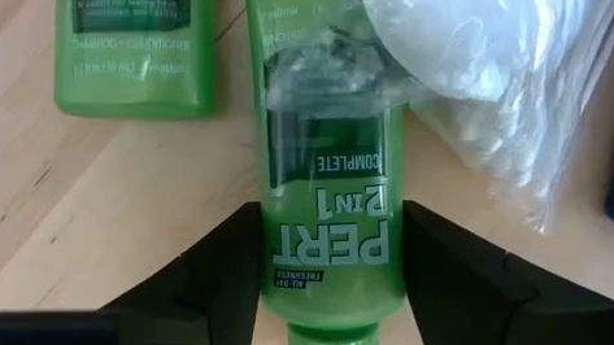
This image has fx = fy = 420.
A horizontal scan of the image sees the bright green bottle @ (326, 202) before the white crinkly packet @ (495, 39). At which edge, left or right, does the scan finish?

right

To tow the white crinkly packet @ (495, 39) over to the bright green bottle @ (326, 202), which way should the robot drag it, left or right?

left

